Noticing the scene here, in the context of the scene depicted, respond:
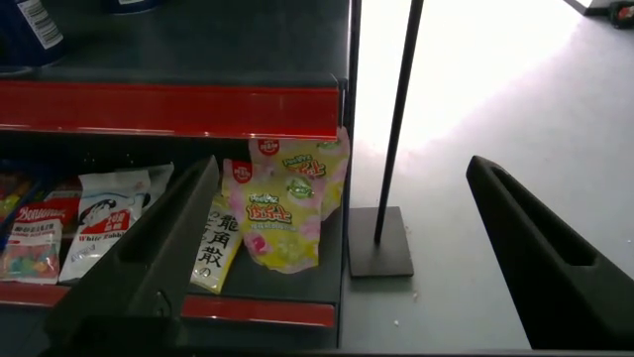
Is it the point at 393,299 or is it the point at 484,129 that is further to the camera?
the point at 484,129

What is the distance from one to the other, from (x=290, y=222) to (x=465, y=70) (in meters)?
1.801

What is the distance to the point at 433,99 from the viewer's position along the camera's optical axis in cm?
174.3

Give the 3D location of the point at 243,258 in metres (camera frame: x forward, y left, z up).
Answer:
(0.619, 0.138, -0.150)

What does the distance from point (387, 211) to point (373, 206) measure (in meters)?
0.107

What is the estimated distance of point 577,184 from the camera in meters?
1.422

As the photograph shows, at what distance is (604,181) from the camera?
143.2cm

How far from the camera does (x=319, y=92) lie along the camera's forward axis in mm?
244

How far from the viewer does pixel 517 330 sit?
1.034m

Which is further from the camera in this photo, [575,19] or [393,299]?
[575,19]

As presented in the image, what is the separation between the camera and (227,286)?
1.919 ft

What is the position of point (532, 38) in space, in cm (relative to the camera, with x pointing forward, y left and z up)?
(209.5, -140.6, 91.7)

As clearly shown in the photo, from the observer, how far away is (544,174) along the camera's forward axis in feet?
4.766

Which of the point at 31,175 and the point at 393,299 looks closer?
the point at 31,175

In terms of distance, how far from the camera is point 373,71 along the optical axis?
74.90 inches

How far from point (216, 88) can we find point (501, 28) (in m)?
2.520

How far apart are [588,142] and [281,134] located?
6.169ft

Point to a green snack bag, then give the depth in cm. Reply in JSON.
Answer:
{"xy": [281, 213], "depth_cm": 51.7}
